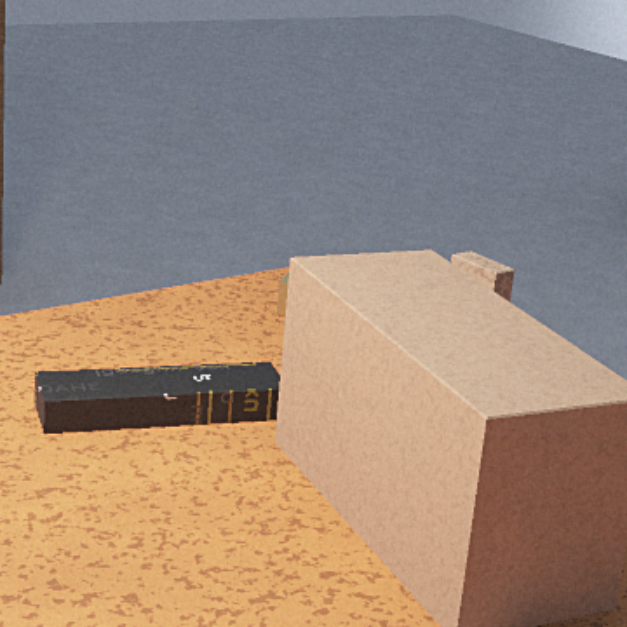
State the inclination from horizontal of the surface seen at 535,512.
90 degrees
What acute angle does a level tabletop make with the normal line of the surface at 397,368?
0 degrees
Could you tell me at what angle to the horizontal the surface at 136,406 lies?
89 degrees
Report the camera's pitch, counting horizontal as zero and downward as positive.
20 degrees
